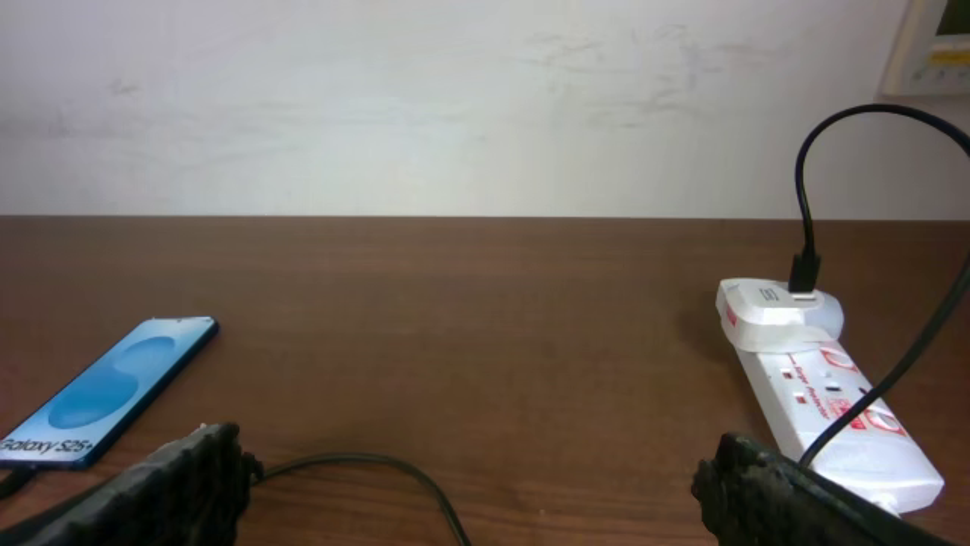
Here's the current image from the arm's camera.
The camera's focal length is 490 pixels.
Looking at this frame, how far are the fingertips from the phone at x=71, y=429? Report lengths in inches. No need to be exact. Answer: 15
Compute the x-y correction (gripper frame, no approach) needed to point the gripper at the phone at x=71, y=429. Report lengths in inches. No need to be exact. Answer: left 11, down 6
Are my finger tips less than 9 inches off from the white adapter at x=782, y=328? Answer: no
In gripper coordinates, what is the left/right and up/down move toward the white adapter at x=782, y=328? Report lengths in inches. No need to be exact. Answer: right 8, down 4
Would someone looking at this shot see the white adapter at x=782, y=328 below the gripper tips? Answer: no
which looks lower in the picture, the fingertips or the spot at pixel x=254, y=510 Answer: the spot at pixel x=254, y=510
